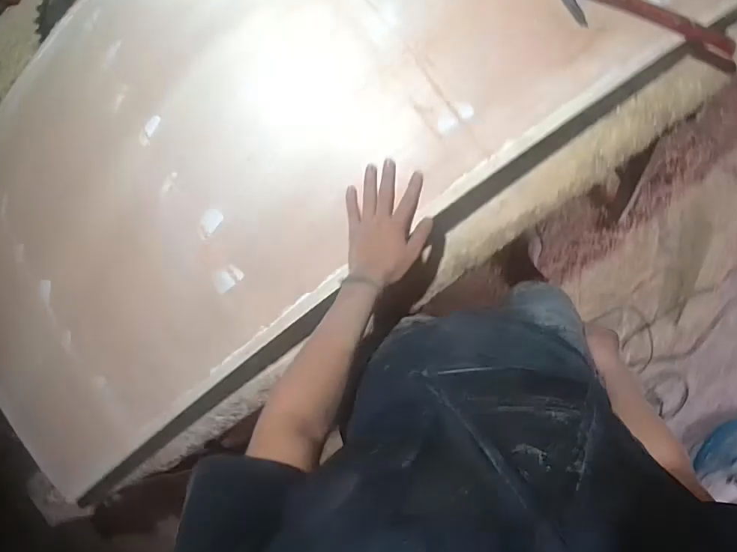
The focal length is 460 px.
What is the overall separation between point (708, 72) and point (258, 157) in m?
0.822

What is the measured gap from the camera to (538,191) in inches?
27.75

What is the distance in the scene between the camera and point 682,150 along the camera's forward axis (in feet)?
4.134

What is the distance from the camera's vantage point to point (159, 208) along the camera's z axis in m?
0.710

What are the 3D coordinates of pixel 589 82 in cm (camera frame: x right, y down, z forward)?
(32.6, -29.6, 59.7)

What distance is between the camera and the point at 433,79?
2.049 ft

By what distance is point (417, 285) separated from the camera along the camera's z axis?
0.770 m

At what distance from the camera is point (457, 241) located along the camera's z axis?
0.737 meters

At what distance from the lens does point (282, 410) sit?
1.328 feet

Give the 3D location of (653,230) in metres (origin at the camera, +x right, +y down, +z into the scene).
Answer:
(0.930, -0.144, 1.302)

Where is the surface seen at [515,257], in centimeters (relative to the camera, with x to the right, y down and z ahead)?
(44.6, -5.6, 136.0)

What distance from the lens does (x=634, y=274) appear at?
1330 millimetres

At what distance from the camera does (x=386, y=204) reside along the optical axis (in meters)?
0.649

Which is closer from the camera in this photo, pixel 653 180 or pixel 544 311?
pixel 544 311

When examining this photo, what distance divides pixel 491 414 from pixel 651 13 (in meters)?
0.680

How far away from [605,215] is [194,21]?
127.1 centimetres

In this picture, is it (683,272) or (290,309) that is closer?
(290,309)

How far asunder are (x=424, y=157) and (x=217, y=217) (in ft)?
1.094

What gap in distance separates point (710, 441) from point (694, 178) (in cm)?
101.8

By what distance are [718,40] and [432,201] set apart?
0.656m
